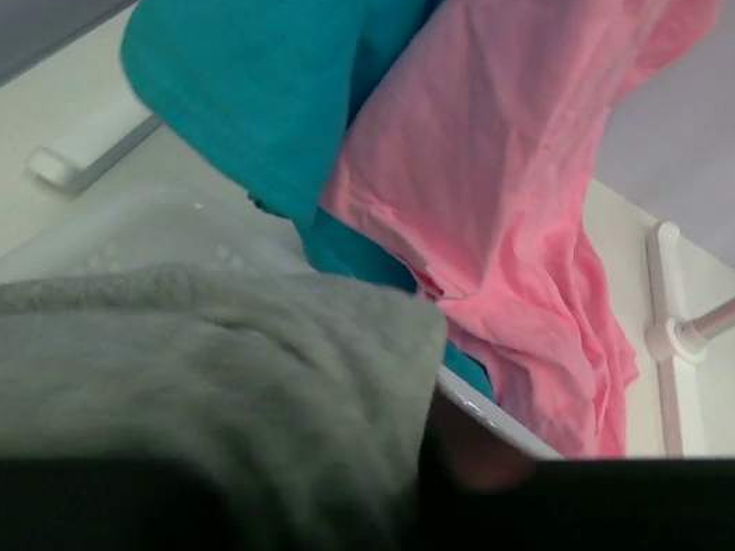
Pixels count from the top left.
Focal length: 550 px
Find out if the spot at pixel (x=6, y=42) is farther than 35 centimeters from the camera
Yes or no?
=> yes
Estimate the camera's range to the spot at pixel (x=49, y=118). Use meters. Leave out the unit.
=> 0.414
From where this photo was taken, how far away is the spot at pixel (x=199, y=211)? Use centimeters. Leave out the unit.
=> 29.8
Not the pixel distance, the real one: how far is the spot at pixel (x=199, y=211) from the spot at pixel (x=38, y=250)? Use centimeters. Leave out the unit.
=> 7.8
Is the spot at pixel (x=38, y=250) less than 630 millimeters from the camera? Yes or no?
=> yes
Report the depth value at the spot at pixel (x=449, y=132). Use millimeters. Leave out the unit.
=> 226
